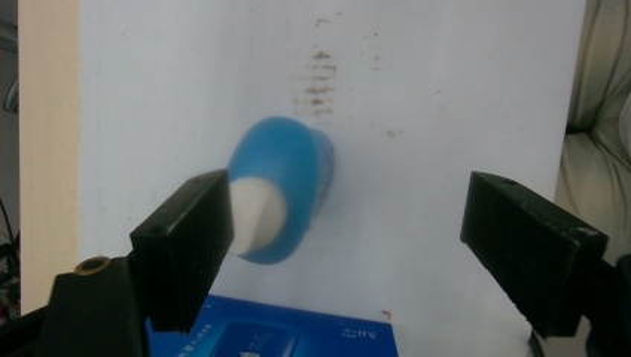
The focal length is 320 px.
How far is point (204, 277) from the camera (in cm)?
8.5
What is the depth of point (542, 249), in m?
0.07
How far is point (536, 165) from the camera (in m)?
0.31
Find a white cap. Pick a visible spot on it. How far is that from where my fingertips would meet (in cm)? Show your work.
Where the fingertips would meet: pixel (343, 200), depth: about 11.4 cm
White cap: pixel (256, 213), depth: about 14.1 cm
Forward = object depth - fingertip depth = 14.1 - 11.4 = 2.7 cm
Right of the fingertips: about -3.5 cm
Down from the fingertips: about 0.8 cm
Distance = sqrt(forward^2 + right^2 + down^2) = sqrt(2.7^2 + (-3.5)^2 + 0.8^2) = 4.5 cm
